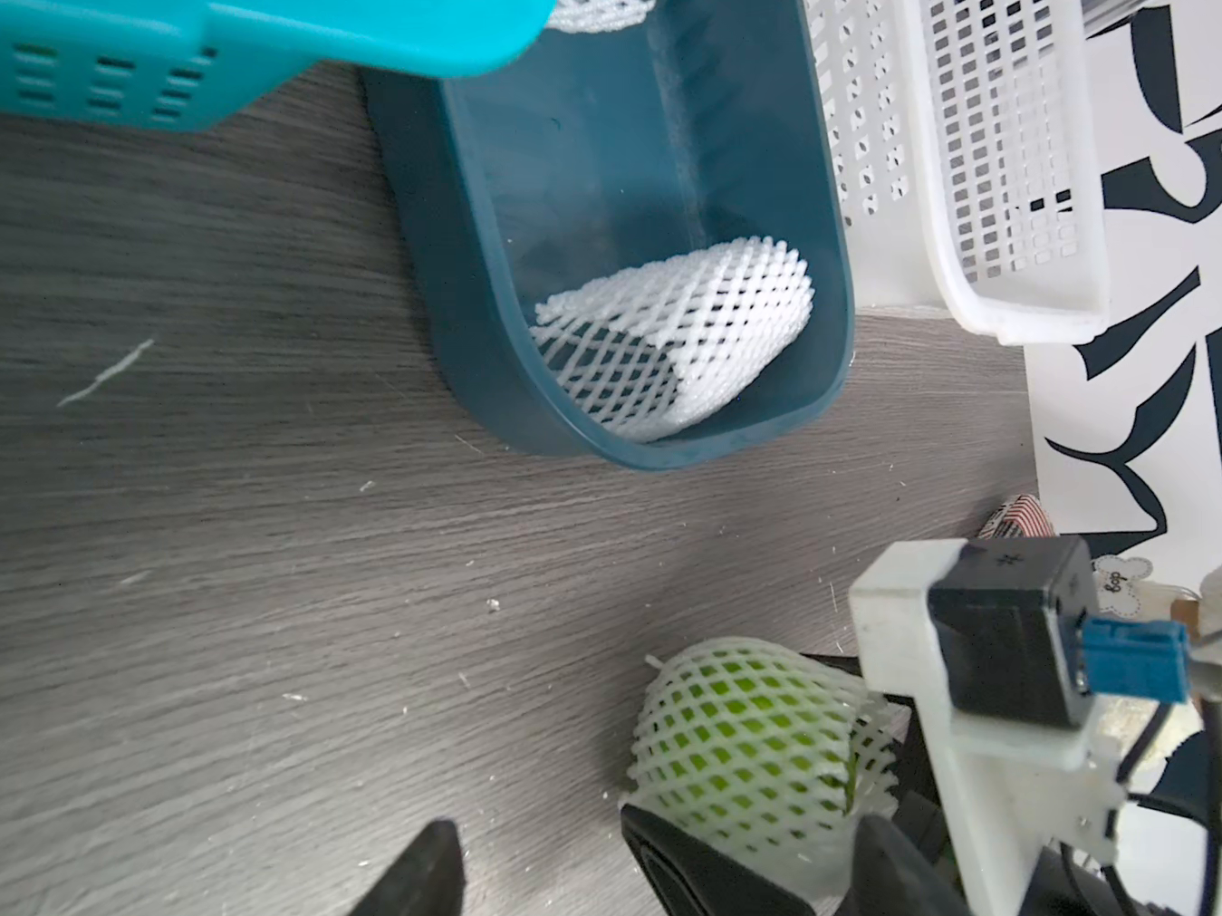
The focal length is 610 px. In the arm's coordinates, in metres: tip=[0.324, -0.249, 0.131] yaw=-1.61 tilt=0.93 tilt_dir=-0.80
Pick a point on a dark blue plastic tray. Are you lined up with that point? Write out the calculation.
Dark blue plastic tray: pixel (639, 143)
Where the gripper would land, going straight down: (387, 741)
Error right in the picture ≈ 0.085 m
Error up in the picture ≈ 0.212 m
Picture right, in the arm's axes = (cos(yaw), sin(yaw)) = (cos(-1.61), sin(-1.61)) = (-0.039, -0.999)
Picture up, in the arm's axes = (-sin(yaw), cos(yaw)) = (0.999, -0.039)
Move = error right × picture right + error up × picture up = 0.085 × (-0.039, -0.999) + 0.212 × (0.999, -0.039) = (0.208, -0.093) m
New position = tip + move = (0.324, -0.249) + (0.208, -0.093) = (0.532, -0.342) m
Distance to move = √(0.208² + (-0.093)²) = 0.228 m
Lined up (within 0.02 m)? 0.228 ≥ 0.02, so no
